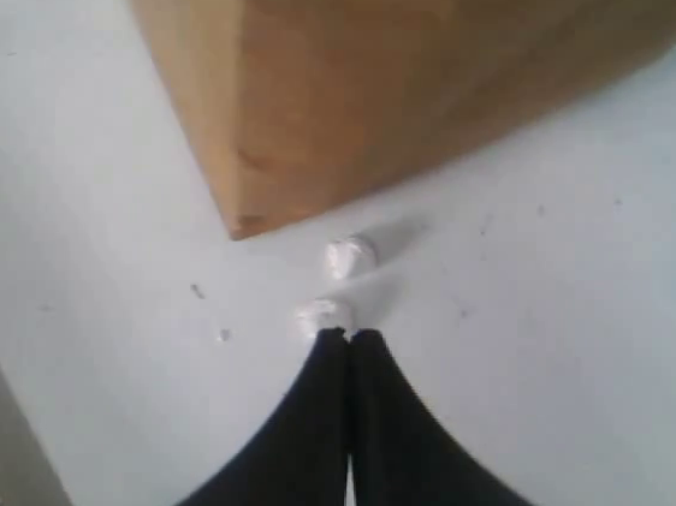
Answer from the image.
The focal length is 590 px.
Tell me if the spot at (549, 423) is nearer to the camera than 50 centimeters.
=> yes
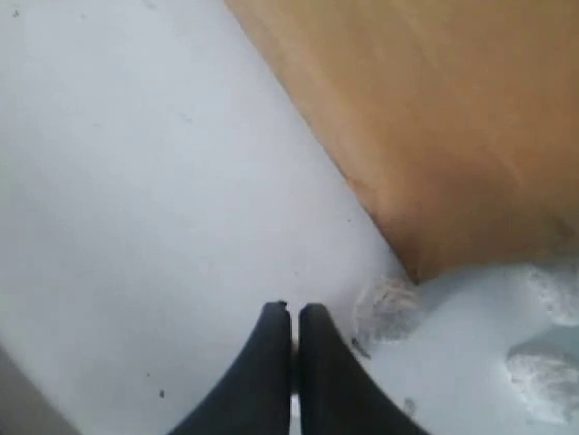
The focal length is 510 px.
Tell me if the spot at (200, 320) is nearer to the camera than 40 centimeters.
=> yes
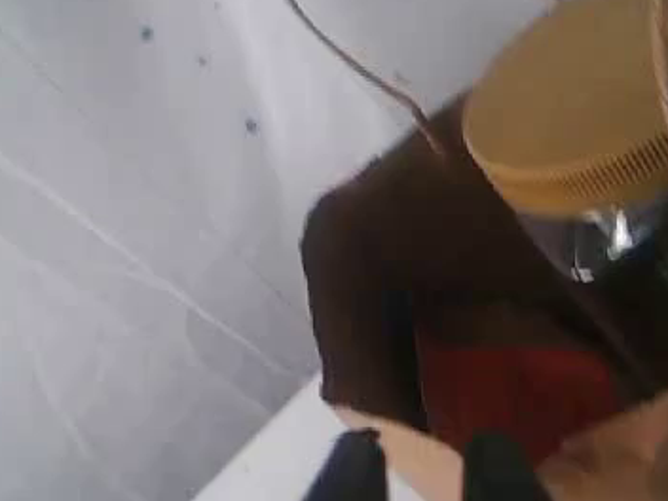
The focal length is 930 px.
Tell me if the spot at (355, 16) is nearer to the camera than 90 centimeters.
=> yes
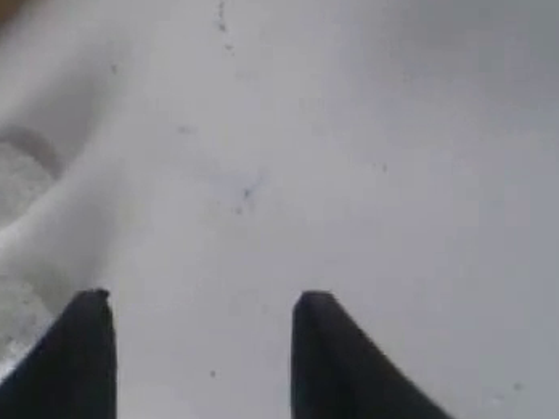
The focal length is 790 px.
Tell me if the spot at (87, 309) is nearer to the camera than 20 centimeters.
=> yes
